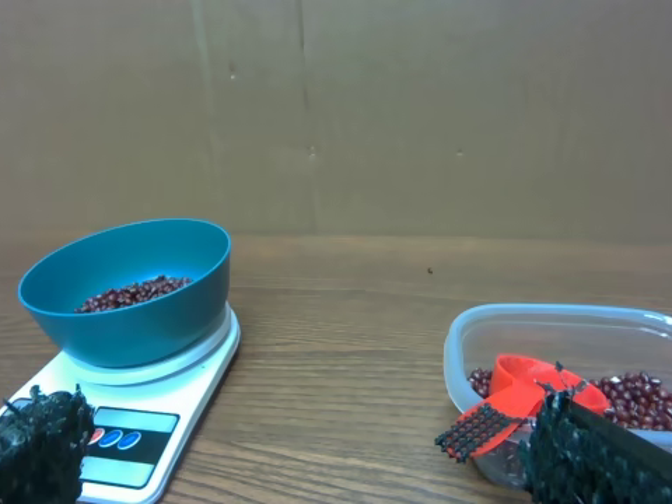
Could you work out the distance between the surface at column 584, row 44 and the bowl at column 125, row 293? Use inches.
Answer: Best guess: 21.5 in.
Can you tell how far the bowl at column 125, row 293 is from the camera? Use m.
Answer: Estimated at 0.416 m.
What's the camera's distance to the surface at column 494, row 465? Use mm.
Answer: Roughly 271 mm from the viewpoint.
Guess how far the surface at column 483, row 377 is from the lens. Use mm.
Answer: The camera is 324 mm from the surface at column 483, row 377.
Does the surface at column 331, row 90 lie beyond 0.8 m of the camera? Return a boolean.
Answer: false
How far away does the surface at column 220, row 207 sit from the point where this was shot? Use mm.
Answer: Estimated at 676 mm.
